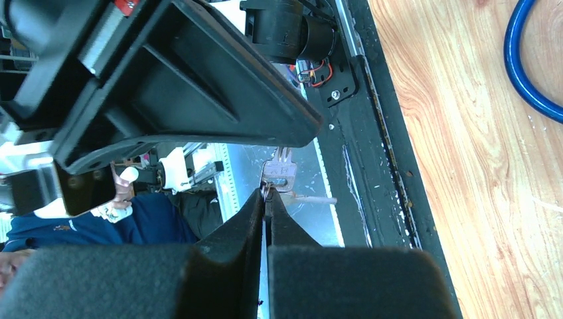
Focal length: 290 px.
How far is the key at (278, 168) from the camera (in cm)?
14.5
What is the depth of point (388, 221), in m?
0.398
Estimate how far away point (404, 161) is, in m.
0.378
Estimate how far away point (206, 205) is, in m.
0.935
